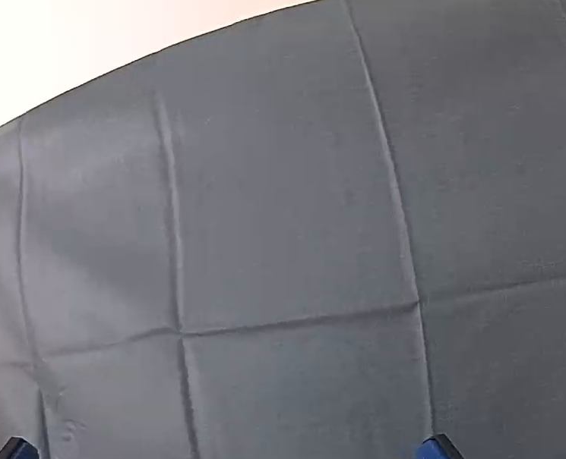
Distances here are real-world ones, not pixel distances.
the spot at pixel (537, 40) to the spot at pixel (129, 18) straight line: 17.1 inches.
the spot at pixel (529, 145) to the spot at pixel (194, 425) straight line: 14.9 inches.
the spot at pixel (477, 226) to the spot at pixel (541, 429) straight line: 6.6 inches.
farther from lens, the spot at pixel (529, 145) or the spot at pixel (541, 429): The spot at pixel (529, 145).
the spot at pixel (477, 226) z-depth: 13.8 inches.
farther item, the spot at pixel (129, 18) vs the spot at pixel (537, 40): The spot at pixel (129, 18).
